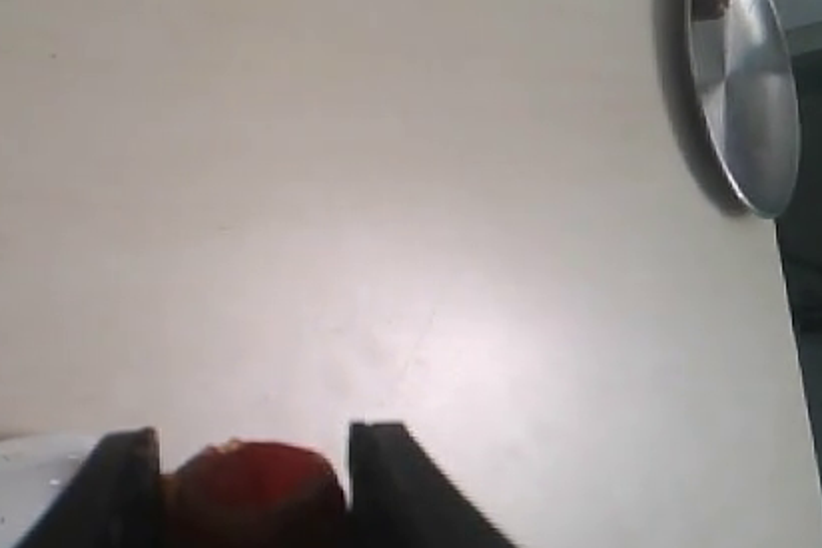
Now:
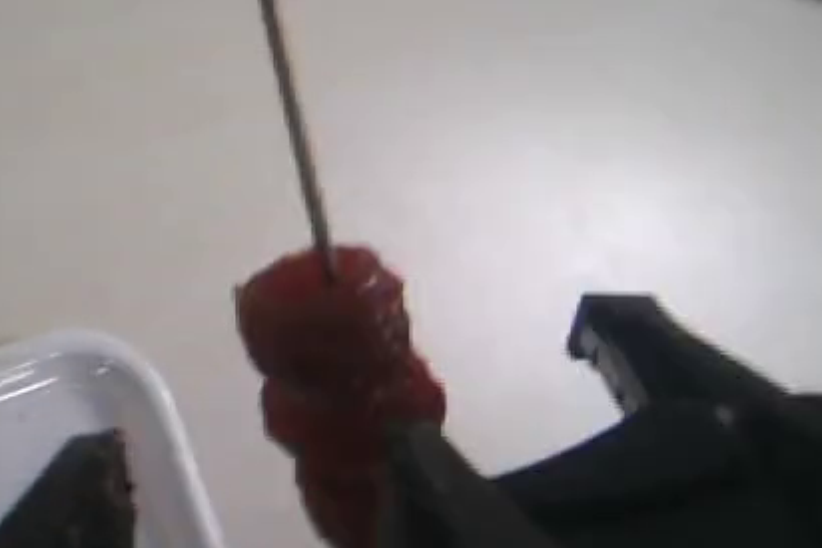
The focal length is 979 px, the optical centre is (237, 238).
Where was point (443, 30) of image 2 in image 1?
[440, 180]
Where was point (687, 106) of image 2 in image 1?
[617, 291]
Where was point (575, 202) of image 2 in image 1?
[521, 366]
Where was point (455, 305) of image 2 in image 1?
hidden
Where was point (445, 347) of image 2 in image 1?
hidden
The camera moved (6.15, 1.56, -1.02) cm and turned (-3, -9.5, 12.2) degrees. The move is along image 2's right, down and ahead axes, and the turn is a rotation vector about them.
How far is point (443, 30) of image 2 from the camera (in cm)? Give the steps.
Match in image 1: (440, 180)
Lens distortion: small
Without the rotation = (440, 180) rotated by (3, 9.5, -12.2) degrees = (594, 63)
Parallax in x = 594 - 443 = 151 px
Pixels from centre = 594 - 237 = 357 px
Depth = (focal length × move right - pixels from centre × move ahead) / parallax = (979 × 6.15 - 357 × (-1.02)) / 151 = (6020.85 - (-364.14)) / 151 = 6384.99 / 151 = 42.3 cm
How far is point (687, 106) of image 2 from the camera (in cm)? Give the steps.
Match in image 1: (617, 291)
Lens distortion: small
Without the rotation = (617, 291) rotated by (3, 9.5, -12.2) degrees = (815, 136)
Parallax in x = 815 - 687 = 128 px
Pixels from centre = 815 - 237 = 578 px
Depth = (focal length × move right - pixels from centre × move ahead) / parallax = (979 × 6.15 - 578 × (-1.02)) / 128 = (6020.85 - (-589.56)) / 128 = 6610.41 / 128 = 51.6 cm
